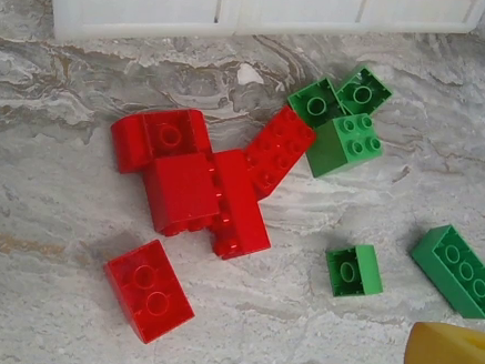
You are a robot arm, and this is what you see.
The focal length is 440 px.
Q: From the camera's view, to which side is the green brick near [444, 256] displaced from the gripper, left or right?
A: right
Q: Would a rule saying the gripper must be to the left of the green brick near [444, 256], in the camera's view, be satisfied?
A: yes
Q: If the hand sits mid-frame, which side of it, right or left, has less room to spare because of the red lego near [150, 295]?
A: left
